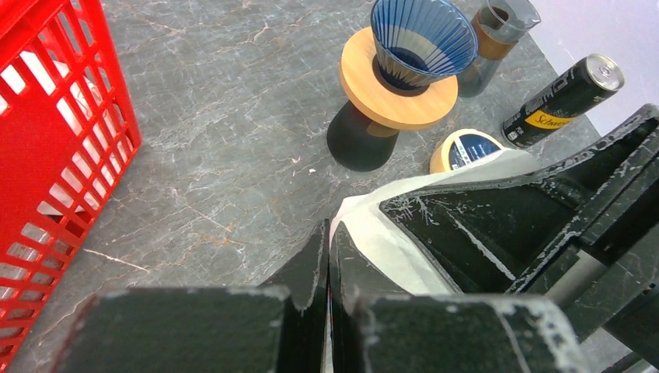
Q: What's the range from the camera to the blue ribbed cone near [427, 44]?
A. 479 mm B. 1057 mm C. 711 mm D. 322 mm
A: D.
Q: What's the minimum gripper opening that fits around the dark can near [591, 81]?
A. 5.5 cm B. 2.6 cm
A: A.
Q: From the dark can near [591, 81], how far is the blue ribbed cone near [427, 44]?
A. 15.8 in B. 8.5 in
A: B.
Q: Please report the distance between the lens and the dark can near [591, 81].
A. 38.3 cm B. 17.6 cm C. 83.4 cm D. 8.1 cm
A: A.
